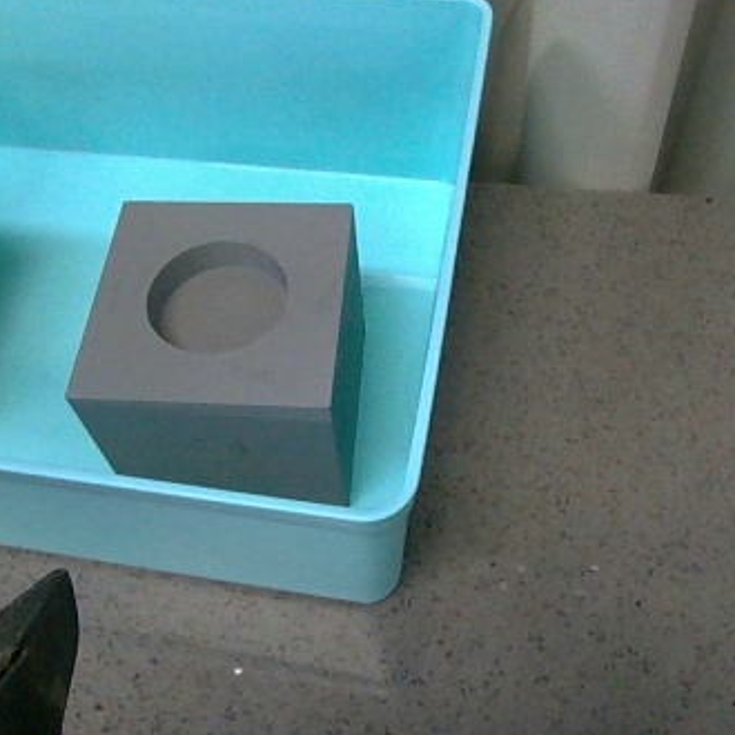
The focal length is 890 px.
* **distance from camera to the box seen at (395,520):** 247 millimeters
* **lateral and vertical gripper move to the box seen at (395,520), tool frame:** 4 millimeters to the right; 84 millimeters down
